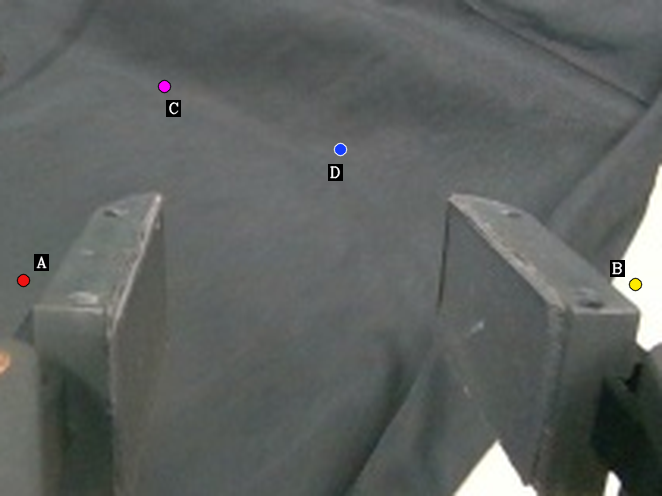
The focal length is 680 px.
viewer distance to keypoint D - 0.222 m
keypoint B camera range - 0.224 m
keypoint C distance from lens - 0.223 m
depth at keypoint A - 0.182 m
